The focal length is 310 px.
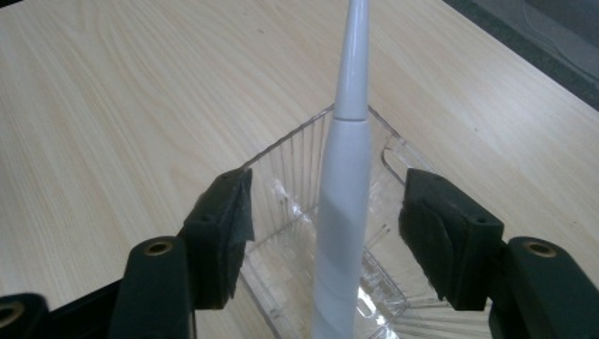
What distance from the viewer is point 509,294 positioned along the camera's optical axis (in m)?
0.066

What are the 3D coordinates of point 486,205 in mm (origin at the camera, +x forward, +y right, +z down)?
(250, 154, 30)

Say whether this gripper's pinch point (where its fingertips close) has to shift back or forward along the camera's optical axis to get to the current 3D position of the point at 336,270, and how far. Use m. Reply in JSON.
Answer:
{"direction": "forward", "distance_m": 0.029}

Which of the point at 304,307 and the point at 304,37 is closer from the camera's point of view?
the point at 304,307

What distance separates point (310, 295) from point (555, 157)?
250 millimetres

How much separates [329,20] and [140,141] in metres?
0.231

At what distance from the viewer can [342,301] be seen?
0.147 m

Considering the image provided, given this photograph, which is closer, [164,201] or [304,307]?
[304,307]

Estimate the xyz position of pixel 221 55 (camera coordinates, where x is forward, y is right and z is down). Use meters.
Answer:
(0.306, -0.078, -0.114)

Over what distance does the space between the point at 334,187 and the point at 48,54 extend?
0.333 metres

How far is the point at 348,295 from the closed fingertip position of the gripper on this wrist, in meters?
0.066

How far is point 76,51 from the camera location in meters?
0.303

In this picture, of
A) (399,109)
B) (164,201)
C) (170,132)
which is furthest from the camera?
(399,109)

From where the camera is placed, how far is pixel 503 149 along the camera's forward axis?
274 millimetres

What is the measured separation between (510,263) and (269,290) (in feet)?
0.576

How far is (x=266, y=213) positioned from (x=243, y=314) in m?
0.075

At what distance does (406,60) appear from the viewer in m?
0.314

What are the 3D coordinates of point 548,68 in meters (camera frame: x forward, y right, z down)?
(1.186, 0.973, -0.392)

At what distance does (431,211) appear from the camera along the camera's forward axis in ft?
0.269

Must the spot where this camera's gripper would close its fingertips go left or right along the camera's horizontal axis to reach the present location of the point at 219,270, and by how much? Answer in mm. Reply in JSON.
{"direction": "left", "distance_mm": 27}

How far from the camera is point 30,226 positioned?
8.96 inches

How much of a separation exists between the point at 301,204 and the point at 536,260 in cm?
16.0

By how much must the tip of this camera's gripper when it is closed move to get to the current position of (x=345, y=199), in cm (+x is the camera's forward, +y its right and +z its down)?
(1.7, 1.1, 0.6)

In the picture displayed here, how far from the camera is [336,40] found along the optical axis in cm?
32.3

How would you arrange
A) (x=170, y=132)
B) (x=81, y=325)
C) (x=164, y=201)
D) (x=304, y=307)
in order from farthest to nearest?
(x=170, y=132), (x=164, y=201), (x=304, y=307), (x=81, y=325)

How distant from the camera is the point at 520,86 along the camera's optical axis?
0.307 m

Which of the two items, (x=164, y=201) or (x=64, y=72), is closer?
(x=164, y=201)
